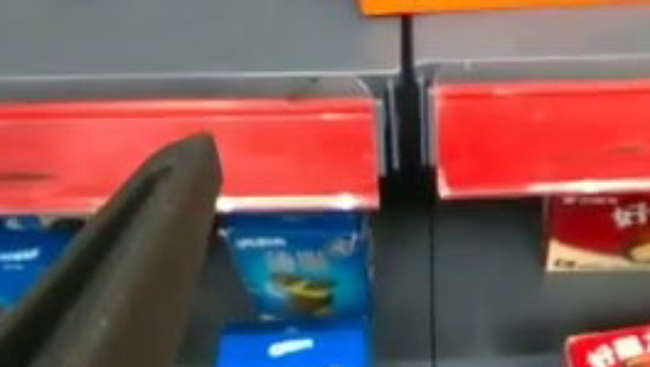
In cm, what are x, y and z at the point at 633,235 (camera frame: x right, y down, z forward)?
(25.1, 4.2, 62.3)

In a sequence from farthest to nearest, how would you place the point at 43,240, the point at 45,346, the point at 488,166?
the point at 43,240 → the point at 488,166 → the point at 45,346

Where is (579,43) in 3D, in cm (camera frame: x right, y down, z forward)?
(9.0, -5.0, 27.4)

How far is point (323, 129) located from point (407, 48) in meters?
0.046

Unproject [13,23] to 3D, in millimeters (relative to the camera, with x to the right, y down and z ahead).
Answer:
(-114, -60, 326)

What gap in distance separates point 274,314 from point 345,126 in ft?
1.245

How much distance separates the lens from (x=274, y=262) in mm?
594

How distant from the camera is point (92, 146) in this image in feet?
0.979

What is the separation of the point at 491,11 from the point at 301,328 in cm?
29.7

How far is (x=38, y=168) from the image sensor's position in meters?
0.303

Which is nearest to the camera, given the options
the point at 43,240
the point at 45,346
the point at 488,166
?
the point at 45,346

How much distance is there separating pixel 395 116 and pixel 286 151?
4.0cm

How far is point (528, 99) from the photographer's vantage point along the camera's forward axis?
27.0cm

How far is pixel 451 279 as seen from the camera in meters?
0.678

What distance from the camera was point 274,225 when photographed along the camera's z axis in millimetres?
569

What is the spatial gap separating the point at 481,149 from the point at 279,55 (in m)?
0.080

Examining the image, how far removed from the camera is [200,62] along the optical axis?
0.987 ft

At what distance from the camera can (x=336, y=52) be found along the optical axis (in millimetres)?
294

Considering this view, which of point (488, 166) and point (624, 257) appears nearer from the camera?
point (488, 166)

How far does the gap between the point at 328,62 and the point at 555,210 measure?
368mm

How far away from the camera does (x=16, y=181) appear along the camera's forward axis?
1.002 feet

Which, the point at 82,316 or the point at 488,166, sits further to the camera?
the point at 488,166
